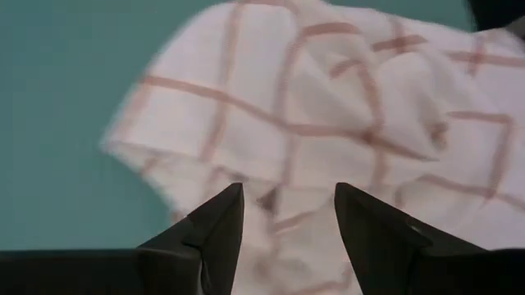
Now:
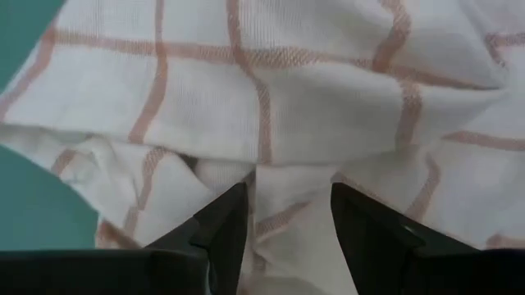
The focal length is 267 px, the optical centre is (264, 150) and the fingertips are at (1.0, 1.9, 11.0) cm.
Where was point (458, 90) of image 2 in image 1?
[412, 159]
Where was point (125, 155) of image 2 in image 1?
[193, 171]
